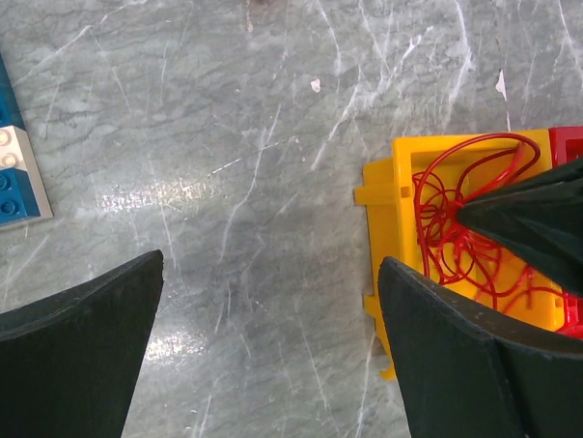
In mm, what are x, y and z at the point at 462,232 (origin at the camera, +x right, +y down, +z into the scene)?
(148, 12, 329)

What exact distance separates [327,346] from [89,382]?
0.800 feet

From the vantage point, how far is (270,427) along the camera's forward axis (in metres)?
0.305

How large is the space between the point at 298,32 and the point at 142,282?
255 millimetres

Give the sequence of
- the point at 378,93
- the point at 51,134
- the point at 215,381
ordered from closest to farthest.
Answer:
the point at 51,134
the point at 215,381
the point at 378,93

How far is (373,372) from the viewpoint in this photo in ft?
1.061

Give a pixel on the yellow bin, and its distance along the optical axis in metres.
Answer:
[392,190], 0.254 metres

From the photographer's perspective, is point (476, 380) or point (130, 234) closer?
point (476, 380)

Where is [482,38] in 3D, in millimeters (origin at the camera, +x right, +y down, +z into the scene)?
(173, -164, 342)

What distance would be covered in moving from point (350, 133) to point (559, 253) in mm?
171

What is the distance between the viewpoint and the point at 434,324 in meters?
0.093

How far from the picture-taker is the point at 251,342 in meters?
0.300

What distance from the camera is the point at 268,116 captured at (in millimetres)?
301

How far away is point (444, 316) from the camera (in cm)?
8.8

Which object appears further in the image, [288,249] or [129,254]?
[288,249]

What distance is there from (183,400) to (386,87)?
30.3 cm

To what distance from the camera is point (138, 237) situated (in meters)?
0.281

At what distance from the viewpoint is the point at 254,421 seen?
302 mm
